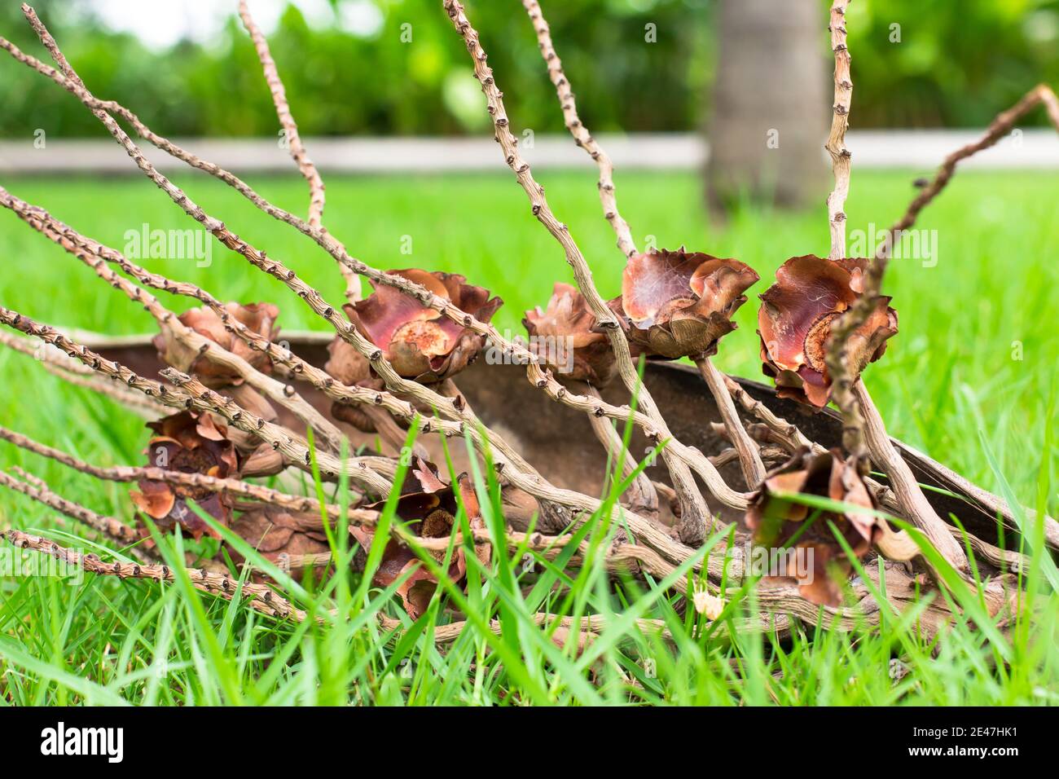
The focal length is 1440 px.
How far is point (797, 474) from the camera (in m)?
0.46
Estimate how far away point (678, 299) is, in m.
0.53
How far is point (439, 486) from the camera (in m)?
0.52
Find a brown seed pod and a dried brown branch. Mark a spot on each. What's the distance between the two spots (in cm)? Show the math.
Brown seed pod: pixel (812, 323), depth ≈ 51.0 cm
Dried brown branch: pixel (907, 483), depth ≈ 50.1 cm
Difference in the image plane ≈ 6.4 cm
Depth difference = 51.0 - 50.1 = 0.9 cm
Total distance = √(difference in the image plane² + depth difference²) = √(6.4² + 0.9²) = 6.5 cm
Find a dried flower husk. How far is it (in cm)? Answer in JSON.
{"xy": [417, 327], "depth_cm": 55.3}
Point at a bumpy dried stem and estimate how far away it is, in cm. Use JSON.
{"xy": [164, 574], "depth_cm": 52.3}
